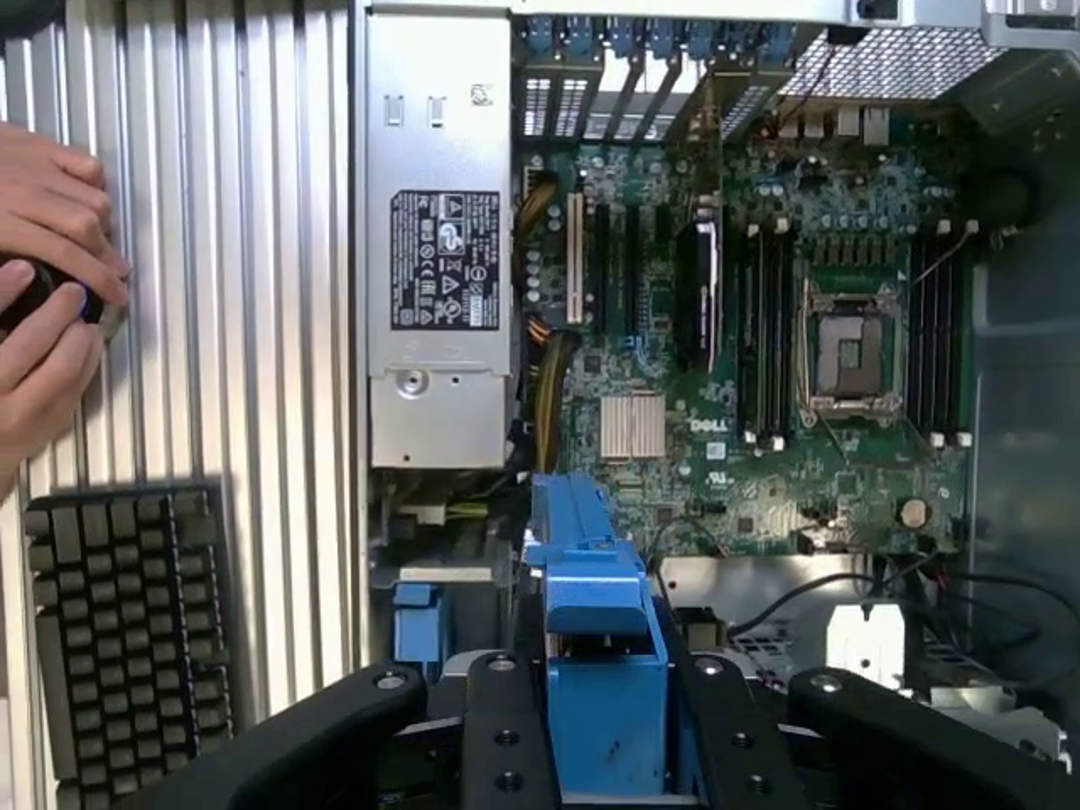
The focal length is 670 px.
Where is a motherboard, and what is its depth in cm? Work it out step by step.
Location: (766, 400)
Endpoints: (746, 144), (761, 554)
Span in the image = sqrt((761 - 746)**2 + (554 - 144)**2) = 410 px
Real span ~ 29.0 cm
Depth = focal length * real span / span in the image = 670 * 29.0 / 410 = 47.4 cm
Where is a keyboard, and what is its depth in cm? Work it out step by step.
Location: (125, 564)
Endpoints: (39, 655), (224, 635)
Span in the image = sqrt((224 - 39)**2 + (655 - 635)**2) = 186 px
Real span ~ 12.1 cm
Depth = focal length * real span / span in the image = 670 * 12.1 / 186 = 43.6 cm
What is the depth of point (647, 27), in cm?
32.0
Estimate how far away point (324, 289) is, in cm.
47.4
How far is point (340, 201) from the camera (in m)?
0.471
